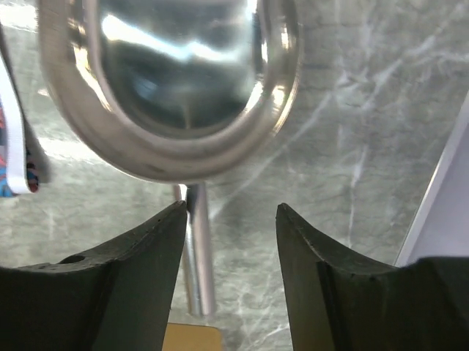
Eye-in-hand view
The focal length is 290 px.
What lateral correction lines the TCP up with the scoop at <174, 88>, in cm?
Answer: Left: 3.3 centimeters.
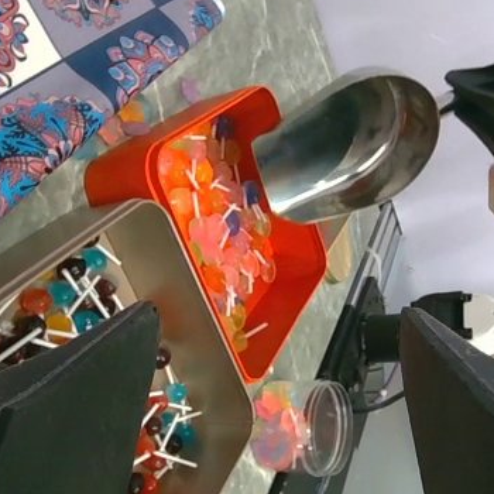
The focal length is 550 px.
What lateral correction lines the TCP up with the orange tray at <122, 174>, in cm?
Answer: Left: 10.5 centimeters.
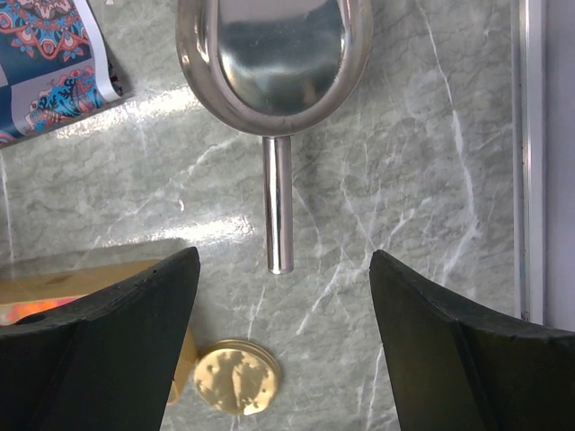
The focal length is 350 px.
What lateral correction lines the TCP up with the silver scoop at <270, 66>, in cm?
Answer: Left: 1.3 centimeters.
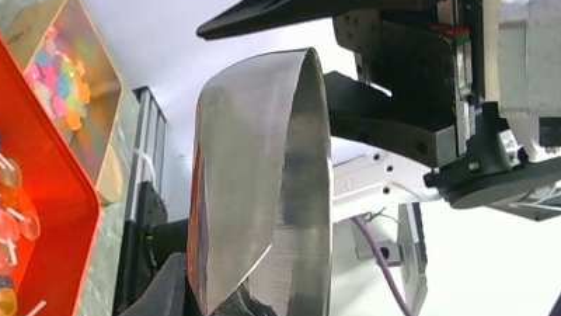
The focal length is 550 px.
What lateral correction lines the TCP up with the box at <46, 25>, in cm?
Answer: Left: 14.7 centimeters.
